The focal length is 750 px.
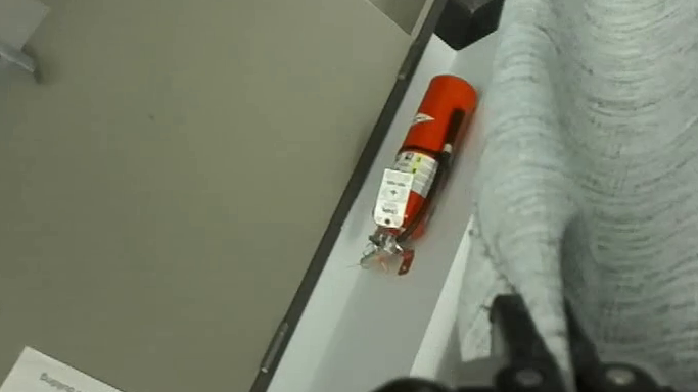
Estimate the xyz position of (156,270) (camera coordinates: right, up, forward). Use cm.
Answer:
(-43.1, -16.9, 170.6)

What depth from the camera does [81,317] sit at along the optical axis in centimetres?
160.3

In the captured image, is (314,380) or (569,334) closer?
(569,334)

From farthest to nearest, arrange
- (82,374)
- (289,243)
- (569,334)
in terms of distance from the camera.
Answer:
(289,243) > (82,374) > (569,334)

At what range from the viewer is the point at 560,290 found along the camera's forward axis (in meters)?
0.15

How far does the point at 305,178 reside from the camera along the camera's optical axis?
195.8 cm

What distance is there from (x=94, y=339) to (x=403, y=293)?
0.67 meters

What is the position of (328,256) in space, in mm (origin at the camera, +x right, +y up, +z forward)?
(-51, -158, 1926)

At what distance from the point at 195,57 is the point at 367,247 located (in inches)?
24.80

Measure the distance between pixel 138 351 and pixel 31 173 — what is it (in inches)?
17.38

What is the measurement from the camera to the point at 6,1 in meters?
1.70

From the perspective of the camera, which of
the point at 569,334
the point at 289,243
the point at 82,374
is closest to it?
the point at 569,334

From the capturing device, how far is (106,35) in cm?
178.7

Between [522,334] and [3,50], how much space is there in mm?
1726

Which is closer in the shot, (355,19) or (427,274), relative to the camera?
(427,274)

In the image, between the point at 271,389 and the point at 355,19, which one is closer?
the point at 271,389

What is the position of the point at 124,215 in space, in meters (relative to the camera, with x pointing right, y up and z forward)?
(-0.499, -0.047, 1.702)

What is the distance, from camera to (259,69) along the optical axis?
6.424 ft

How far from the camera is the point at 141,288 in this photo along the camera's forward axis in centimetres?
168.1

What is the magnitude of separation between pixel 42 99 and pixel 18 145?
11.7 centimetres

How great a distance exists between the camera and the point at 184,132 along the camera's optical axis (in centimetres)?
181.8

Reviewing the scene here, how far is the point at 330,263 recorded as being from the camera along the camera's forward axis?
1.91 meters

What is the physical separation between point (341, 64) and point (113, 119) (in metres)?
0.65
